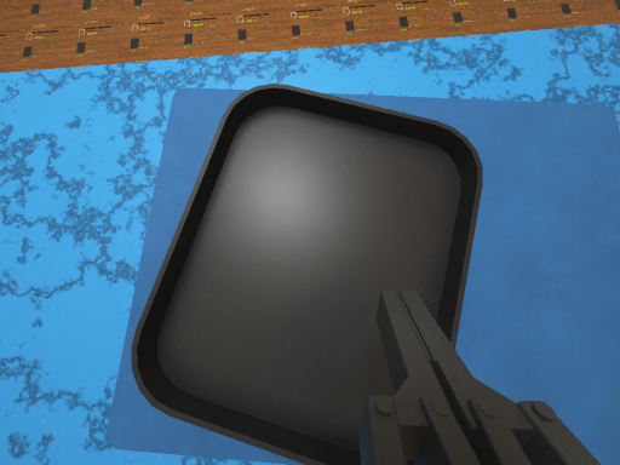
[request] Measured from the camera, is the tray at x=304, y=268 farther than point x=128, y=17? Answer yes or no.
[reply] no
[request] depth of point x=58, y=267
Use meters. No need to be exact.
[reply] Estimated at 0.23 meters.
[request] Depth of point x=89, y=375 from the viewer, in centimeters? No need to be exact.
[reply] Around 21 centimeters.
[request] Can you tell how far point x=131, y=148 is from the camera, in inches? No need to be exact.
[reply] Roughly 10 inches from the viewpoint.
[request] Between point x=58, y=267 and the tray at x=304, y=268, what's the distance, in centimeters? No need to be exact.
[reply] Straight line: 24 centimeters.
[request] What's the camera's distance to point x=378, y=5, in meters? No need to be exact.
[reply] The depth is 1.08 meters.
